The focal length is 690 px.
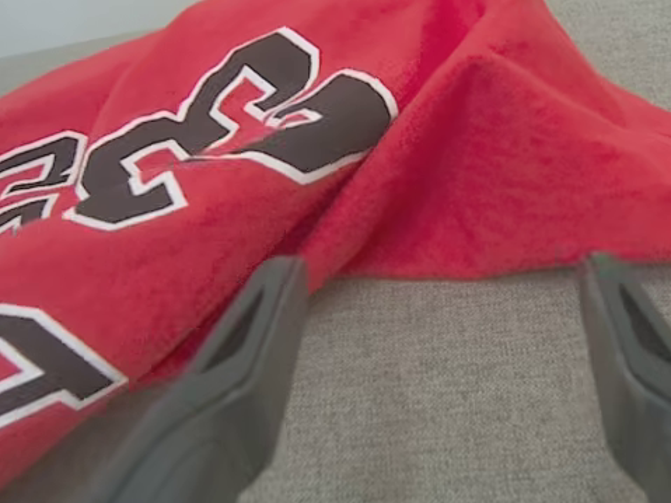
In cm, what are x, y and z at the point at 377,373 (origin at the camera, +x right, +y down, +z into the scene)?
(1.1, 3.2, 17.7)

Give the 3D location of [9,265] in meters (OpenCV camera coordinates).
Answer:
(-0.068, 0.003, 0.160)

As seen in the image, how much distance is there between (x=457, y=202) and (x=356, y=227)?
0.091 feet

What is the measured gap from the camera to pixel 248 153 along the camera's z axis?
172 millimetres

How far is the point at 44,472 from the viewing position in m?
0.19

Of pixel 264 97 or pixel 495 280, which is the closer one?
pixel 495 280

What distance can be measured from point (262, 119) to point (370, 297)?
0.06 metres

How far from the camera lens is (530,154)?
0.17 meters

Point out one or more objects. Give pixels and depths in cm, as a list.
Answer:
- garment (241, 192): 16.7 cm

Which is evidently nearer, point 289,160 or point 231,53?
point 289,160

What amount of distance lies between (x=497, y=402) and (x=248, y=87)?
124mm

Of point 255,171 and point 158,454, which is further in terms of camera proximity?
point 255,171

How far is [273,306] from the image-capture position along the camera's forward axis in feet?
0.33

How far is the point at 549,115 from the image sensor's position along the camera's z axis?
16.2 centimetres

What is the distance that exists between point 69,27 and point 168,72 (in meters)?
0.45

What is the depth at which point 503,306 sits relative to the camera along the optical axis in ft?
0.59

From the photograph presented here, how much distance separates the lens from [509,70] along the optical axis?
162mm

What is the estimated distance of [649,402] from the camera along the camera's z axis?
3.01 inches
